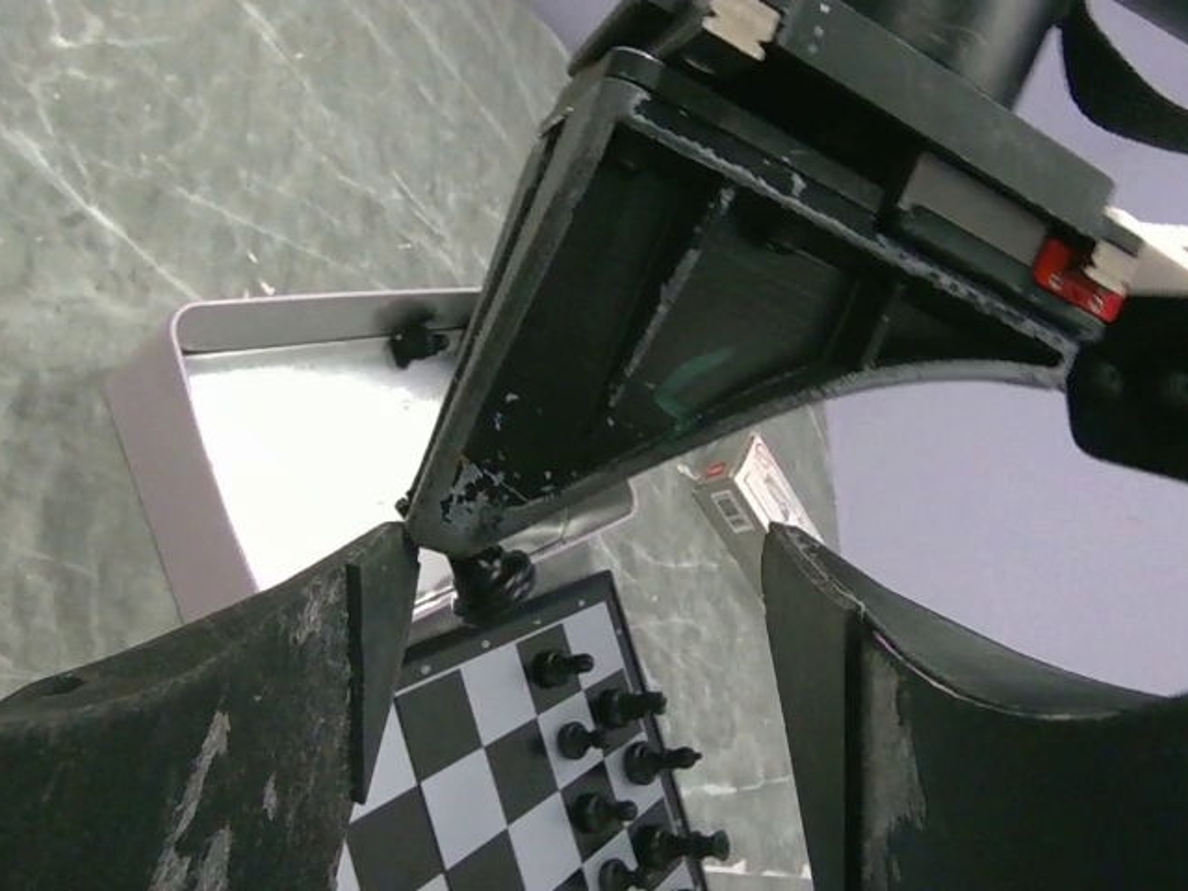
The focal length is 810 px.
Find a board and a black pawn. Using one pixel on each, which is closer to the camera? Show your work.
Board: at (463, 826), depth ≈ 29.5 cm
Black pawn: at (650, 761), depth ≈ 36.8 cm
Comparison: 29.5 < 36.8
Closer to the camera: board
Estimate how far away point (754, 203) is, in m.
0.12
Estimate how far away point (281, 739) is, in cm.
9.0
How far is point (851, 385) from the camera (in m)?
0.14
